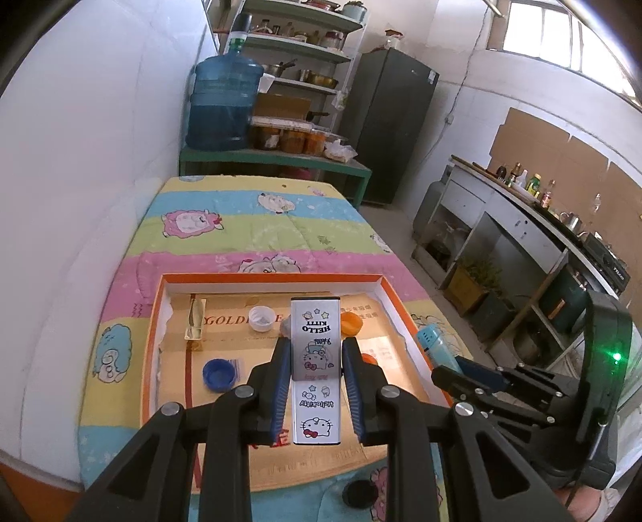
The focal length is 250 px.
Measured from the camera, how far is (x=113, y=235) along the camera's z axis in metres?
0.264

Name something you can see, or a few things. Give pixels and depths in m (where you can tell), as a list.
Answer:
- blue cap [219,374]: 0.196 m
- gold lighter [195,321]: 0.245 m
- white Hello Kitty lighter [315,370]: 0.116 m
- orange-rimmed cardboard tray [265,278]: 0.297 m
- white cap [261,318]: 0.264 m
- water jug [225,105]

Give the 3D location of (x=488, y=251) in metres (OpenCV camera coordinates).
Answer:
(1.065, -0.179, 1.264)

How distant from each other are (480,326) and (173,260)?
4.641 feet

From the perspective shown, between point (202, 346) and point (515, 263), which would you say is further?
point (515, 263)

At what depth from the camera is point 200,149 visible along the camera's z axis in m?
0.754

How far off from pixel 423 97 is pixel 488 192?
3.999ft

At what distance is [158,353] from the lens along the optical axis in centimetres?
19.9

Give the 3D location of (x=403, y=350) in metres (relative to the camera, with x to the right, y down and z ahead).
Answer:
(0.109, 0.089, 0.291)

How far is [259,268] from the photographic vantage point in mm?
337

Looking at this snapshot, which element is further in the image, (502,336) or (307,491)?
(502,336)

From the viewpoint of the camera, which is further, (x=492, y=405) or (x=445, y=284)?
(x=445, y=284)

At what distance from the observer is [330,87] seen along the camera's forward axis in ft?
5.035

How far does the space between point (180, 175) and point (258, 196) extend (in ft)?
1.570

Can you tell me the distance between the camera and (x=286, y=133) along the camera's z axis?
879 mm

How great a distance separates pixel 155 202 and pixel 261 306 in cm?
38.3

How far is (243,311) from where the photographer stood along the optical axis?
0.914ft

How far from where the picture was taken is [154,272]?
0.938 feet
